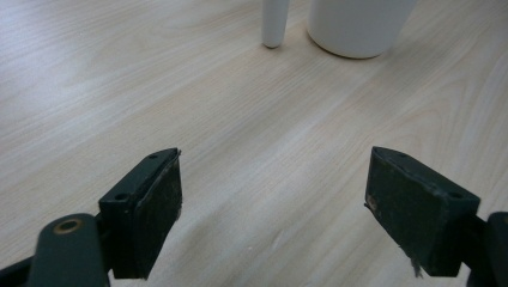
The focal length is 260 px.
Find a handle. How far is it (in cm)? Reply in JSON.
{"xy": [276, 36], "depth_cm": 19.3}
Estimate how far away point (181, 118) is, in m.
0.160
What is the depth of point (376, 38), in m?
0.188
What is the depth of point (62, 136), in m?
0.149
